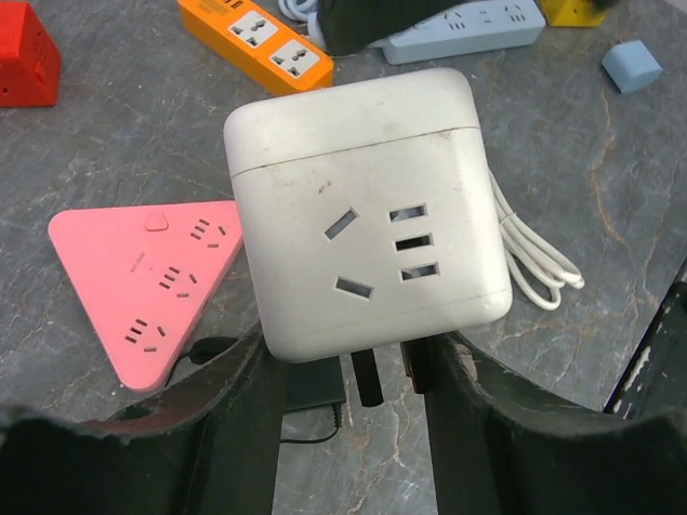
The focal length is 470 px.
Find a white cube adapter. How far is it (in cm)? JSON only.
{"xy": [358, 161], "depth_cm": 9.8}
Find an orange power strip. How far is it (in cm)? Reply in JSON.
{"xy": [230, 24], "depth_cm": 42.2}
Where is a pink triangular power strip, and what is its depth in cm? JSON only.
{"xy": [148, 254], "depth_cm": 32.6}
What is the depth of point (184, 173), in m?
0.40
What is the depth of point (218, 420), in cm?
7.1
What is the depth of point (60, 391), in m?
0.32
